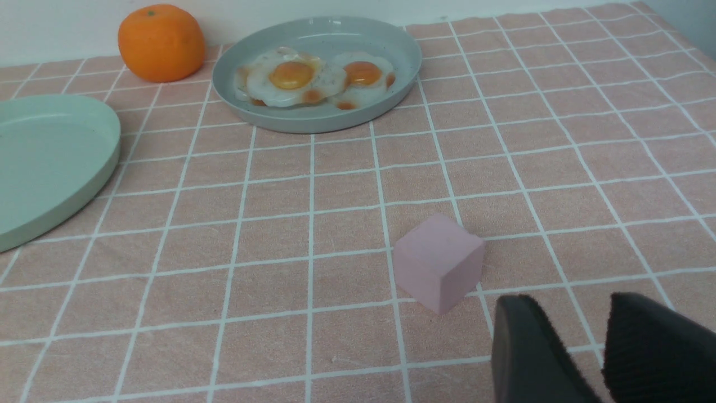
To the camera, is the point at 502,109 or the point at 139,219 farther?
the point at 502,109

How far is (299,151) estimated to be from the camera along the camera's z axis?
39.4 cm

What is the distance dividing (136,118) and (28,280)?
180 millimetres

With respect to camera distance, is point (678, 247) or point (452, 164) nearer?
point (678, 247)

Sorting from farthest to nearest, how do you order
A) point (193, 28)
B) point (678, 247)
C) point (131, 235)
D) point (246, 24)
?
point (246, 24) > point (193, 28) > point (131, 235) > point (678, 247)

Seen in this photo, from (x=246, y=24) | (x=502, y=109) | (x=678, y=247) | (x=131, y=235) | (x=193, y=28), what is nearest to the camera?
(x=678, y=247)

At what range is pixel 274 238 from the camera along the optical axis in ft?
1.07

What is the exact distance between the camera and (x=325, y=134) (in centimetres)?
40.9

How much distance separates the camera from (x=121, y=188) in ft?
1.23

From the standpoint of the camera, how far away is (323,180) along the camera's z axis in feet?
1.20

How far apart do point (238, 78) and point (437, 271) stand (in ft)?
1.00

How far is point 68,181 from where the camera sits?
1.250 ft

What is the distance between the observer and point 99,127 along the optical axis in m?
0.43

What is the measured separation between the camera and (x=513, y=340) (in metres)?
0.09

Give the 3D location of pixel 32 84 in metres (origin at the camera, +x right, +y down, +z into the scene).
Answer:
(-0.337, -0.126, 0.511)

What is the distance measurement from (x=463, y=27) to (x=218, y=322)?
1.311ft

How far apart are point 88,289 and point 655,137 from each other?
39.8 centimetres

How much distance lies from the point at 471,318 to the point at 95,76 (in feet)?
1.48

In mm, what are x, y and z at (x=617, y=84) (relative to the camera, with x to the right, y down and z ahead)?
(210, -107, 430)

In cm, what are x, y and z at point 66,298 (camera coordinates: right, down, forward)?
(-18.0, 5.2, 30.4)

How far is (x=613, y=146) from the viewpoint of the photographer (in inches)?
14.54

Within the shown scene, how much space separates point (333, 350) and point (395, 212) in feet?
0.35

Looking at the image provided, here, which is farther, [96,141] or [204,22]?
[204,22]
